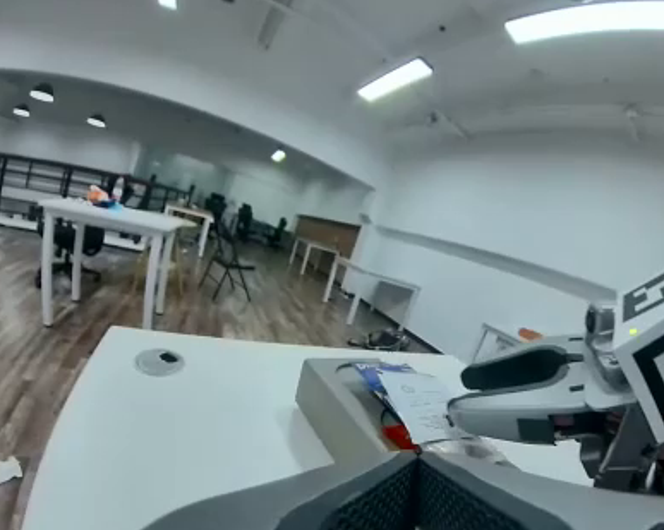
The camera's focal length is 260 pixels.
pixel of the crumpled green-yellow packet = not found
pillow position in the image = pillow not visible
